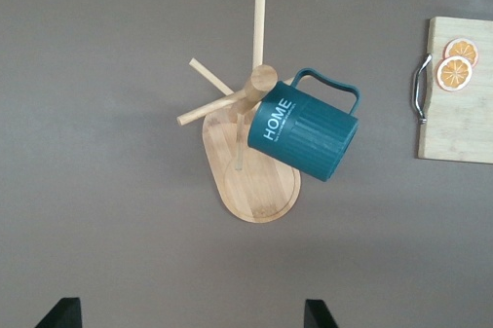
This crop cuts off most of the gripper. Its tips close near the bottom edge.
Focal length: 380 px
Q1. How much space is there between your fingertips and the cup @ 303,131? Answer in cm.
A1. Around 25.9 centimeters, I'd say.

